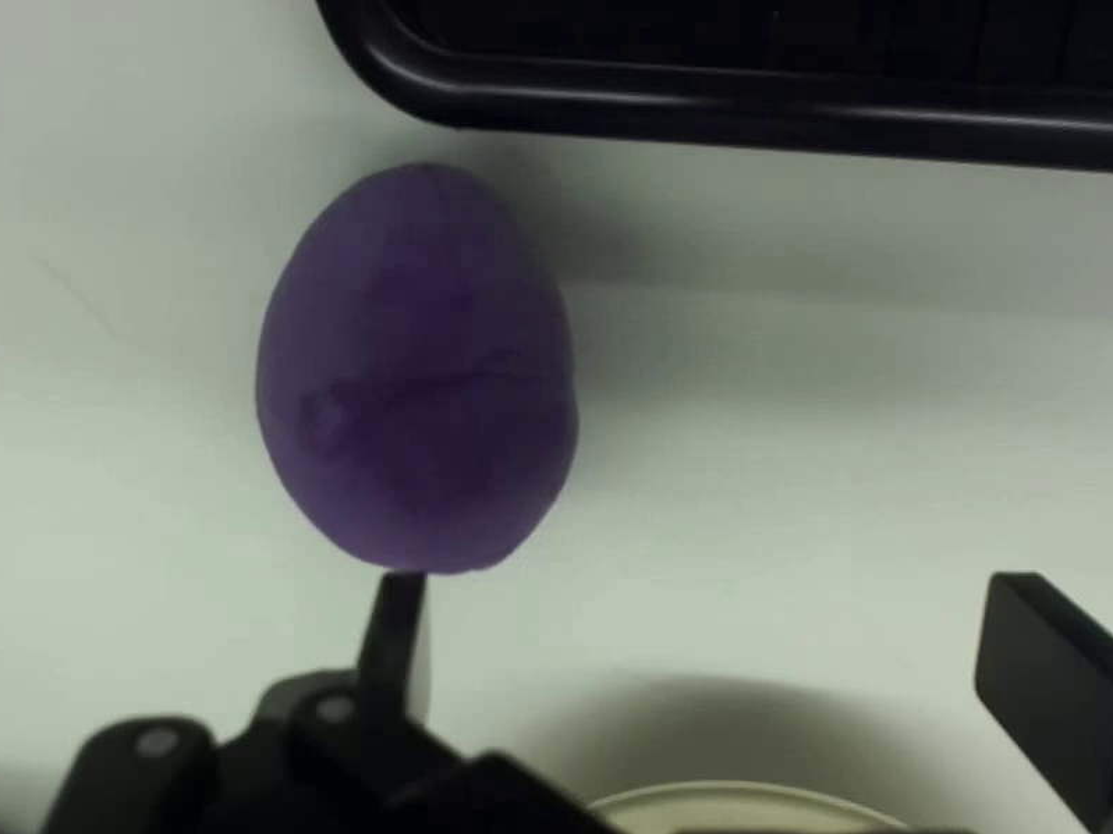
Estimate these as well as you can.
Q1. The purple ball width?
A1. 0.06m.

